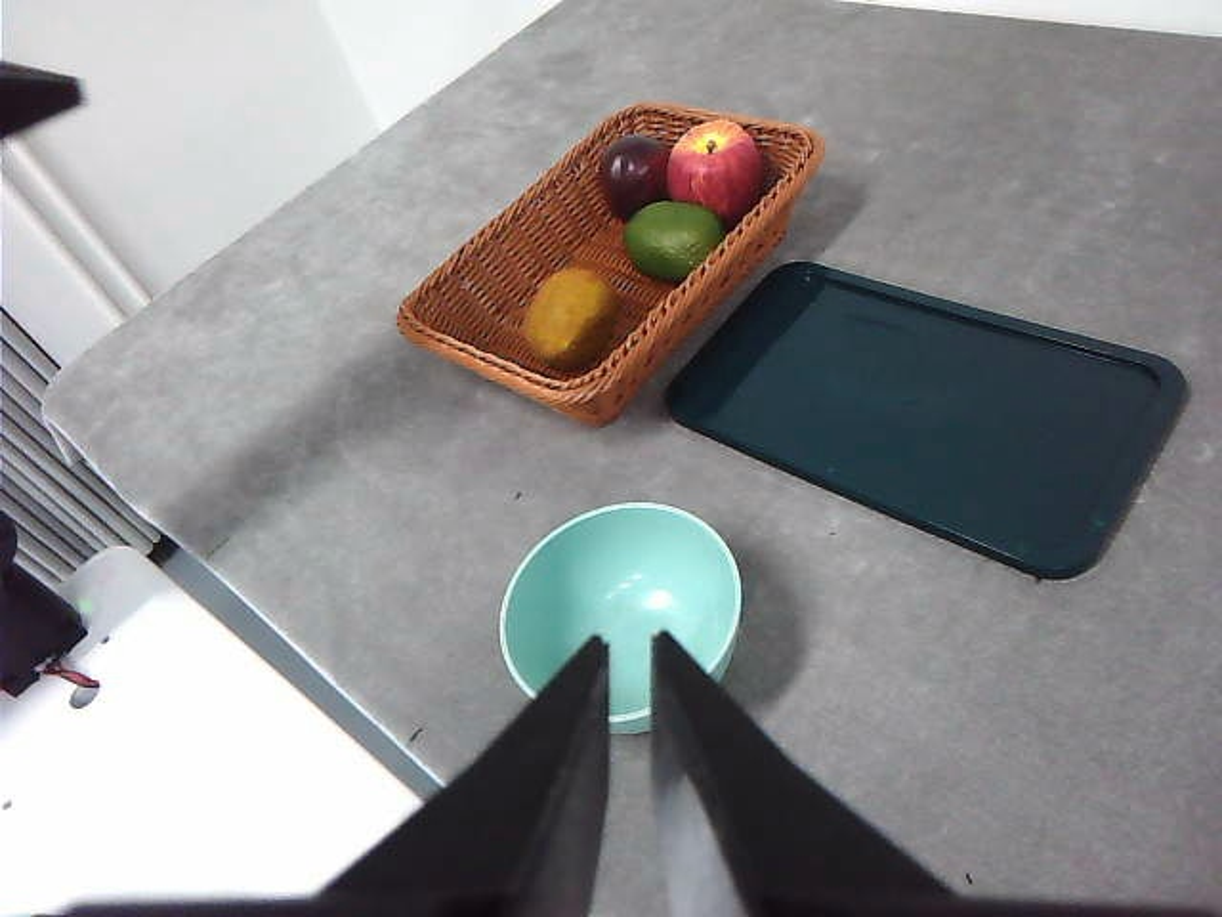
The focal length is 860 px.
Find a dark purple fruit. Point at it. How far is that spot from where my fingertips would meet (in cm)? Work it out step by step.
Where the fingertips would meet: at (633, 662), depth: about 12.3 cm
Dark purple fruit: at (634, 161), depth: about 63.6 cm
Ahead = object depth - fingertip depth = 63.6 - 12.3 = 51.3 cm
Right of the fingertips: about 0.5 cm
Down from the fingertips: about -24.7 cm
Straight-line distance = sqrt(ahead^2 + right^2 + down^2) = sqrt(51.3^2 + 0.5^2 + (-24.7)^2) = 56.9 cm
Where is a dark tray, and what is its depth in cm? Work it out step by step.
Position in the image: (995, 430)
Opposite edges: (733, 315), (1139, 483)
Size in the image = sqrt((1139 - 733)^2 + (483 - 315)^2) = 439 px
True size: about 26.7 cm
Depth = focal length * true size / size in the image = 860 * 26.7 / 439 = 52.3 cm
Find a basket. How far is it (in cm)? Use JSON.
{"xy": [464, 314], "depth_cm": 63.1}
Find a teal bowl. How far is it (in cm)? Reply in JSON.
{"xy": [631, 572], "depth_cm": 45.9}
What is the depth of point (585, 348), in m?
0.564
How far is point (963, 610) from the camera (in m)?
0.429
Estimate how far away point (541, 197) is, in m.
0.653
